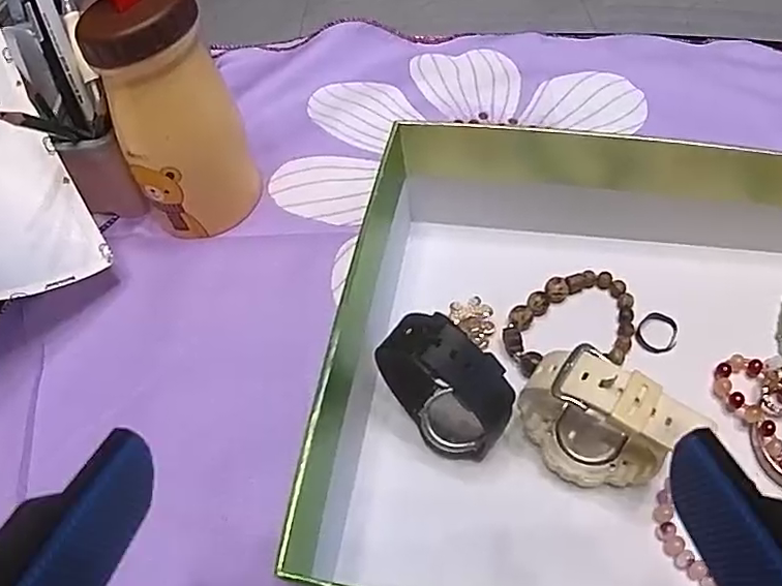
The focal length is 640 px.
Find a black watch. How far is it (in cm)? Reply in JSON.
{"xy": [446, 381], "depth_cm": 22.2}
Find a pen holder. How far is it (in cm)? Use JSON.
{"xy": [95, 162], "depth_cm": 33.2}
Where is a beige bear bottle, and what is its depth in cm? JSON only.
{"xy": [176, 116], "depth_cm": 29.8}
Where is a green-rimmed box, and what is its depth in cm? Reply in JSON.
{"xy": [710, 233], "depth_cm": 30.9}
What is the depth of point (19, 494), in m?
0.261
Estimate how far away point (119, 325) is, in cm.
32.1
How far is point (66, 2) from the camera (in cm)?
32.5
